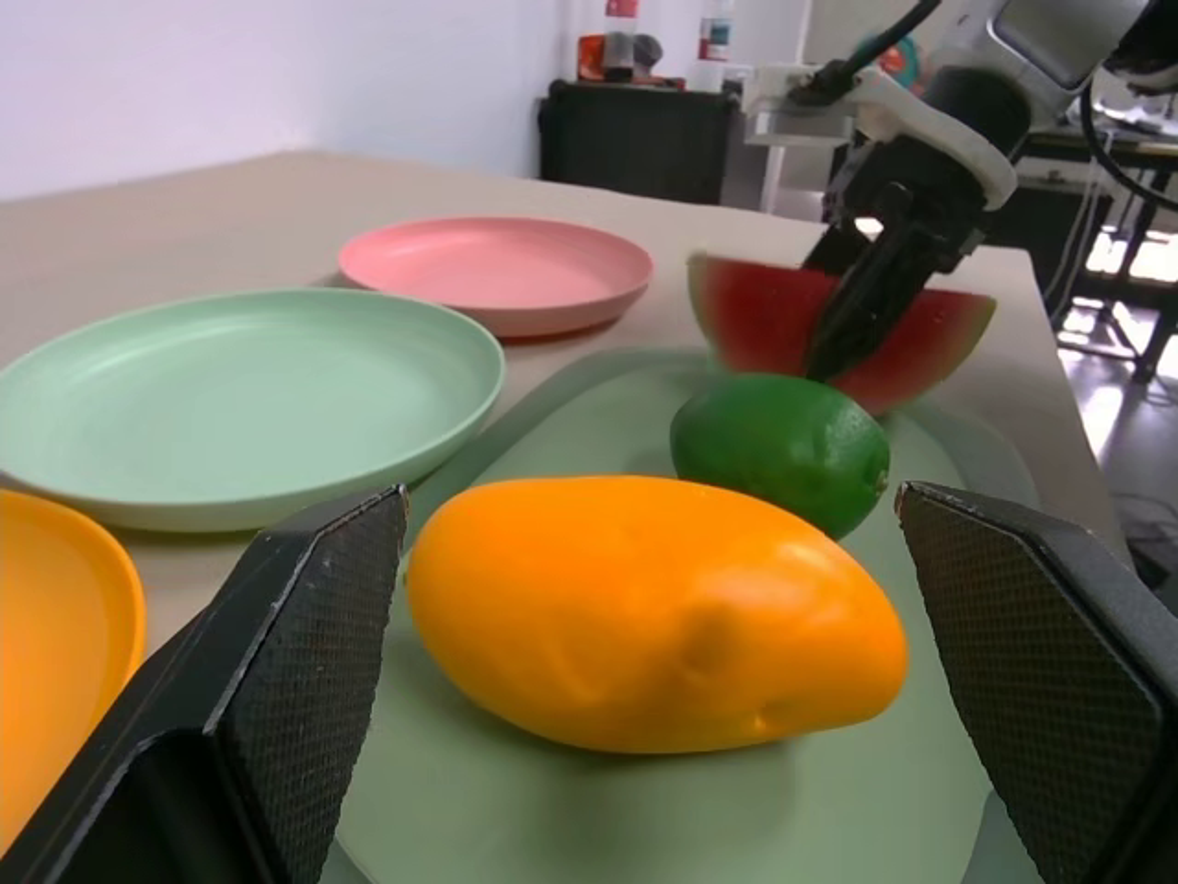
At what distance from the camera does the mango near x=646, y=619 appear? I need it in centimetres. 13.9 cm
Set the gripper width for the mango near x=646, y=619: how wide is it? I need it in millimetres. 62 mm
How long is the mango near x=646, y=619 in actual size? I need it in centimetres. 10.4 cm
